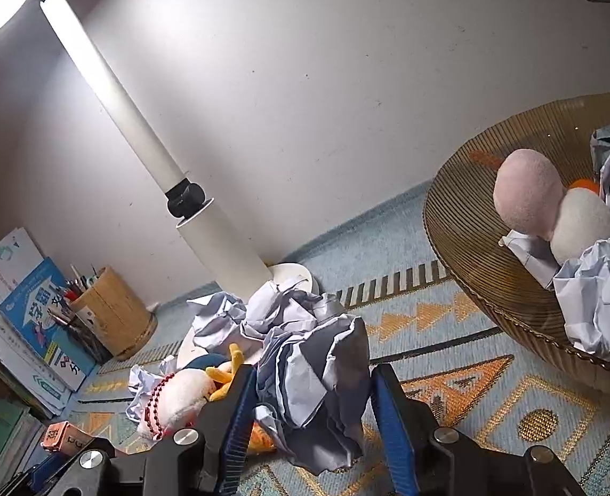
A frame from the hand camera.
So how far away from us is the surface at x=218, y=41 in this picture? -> Approximately 27.6 cm.
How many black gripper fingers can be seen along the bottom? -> Two.
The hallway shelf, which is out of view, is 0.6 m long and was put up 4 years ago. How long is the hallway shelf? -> The hallway shelf is 0.6 m long.
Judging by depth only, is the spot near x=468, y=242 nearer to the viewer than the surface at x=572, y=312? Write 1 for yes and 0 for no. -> 0
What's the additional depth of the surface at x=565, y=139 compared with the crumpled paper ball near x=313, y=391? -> Close to 10.5 cm.
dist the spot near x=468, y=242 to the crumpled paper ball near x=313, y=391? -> Looks like 13.6 cm.
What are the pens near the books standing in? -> A brown wooden-looking holder.
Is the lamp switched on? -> Yes, it's lit.
